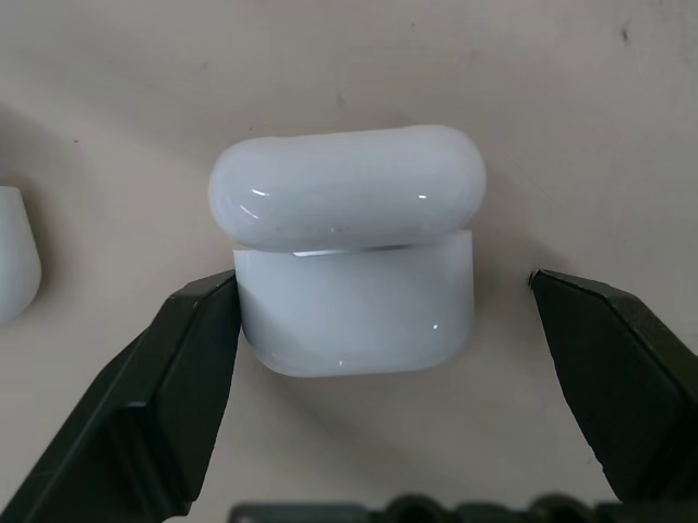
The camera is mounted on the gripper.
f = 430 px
Depth reading at the spot at (x=317, y=178) (centimetres)?

6.8 cm

Depth reading at the white case at (x=351, y=251) (centimetres)?

8.2 cm

Depth reading at the spot at (x=200, y=463) (centimetres)?

7.1 cm

Depth reading at the spot at (x=308, y=184) (centimetres)?

6.8 cm

Depth reading at the spot at (x=419, y=287) (centimetres)?

8.4 cm

